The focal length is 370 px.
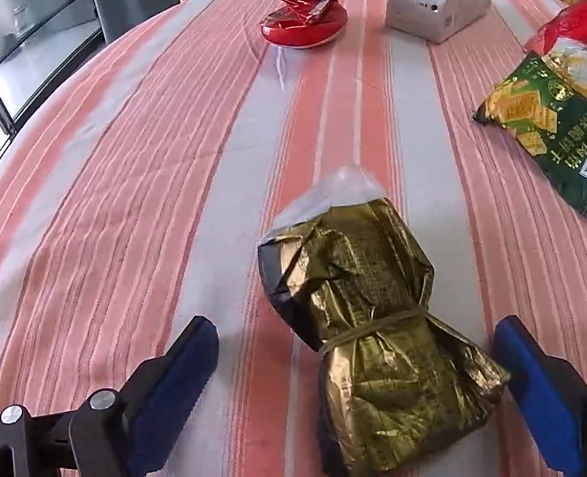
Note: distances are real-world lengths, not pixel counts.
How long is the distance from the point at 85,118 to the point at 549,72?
0.277m

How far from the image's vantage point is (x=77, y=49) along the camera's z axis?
1369 mm

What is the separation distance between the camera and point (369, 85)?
0.640 feet

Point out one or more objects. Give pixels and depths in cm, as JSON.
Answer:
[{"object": "crushed red can", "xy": [304, 9], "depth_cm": 18.1}, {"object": "striped table", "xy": [116, 196], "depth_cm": 16.3}, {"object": "white carton", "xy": [440, 0], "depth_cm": 19.7}, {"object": "crumpled gold wrapper", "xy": [370, 335], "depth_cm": 9.0}, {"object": "green snack bag", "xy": [570, 124], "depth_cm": 13.1}]

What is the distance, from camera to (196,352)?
0.338 ft

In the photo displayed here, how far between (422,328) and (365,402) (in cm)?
2.5

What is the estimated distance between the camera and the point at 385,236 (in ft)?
0.334

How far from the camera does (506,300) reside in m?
0.115

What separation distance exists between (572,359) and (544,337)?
1.4cm

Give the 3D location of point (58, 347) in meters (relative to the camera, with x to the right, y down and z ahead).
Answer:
(-0.097, 0.043, 0.123)

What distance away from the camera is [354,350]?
8.8cm

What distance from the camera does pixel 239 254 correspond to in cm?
13.9

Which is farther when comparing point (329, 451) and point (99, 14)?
point (99, 14)

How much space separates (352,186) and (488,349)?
71 mm

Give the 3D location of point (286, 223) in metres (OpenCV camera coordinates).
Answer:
(-0.002, -0.004, 0.107)

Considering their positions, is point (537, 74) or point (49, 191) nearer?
point (537, 74)

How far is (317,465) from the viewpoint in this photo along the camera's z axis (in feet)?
0.308

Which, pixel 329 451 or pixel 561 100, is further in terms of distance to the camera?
pixel 561 100
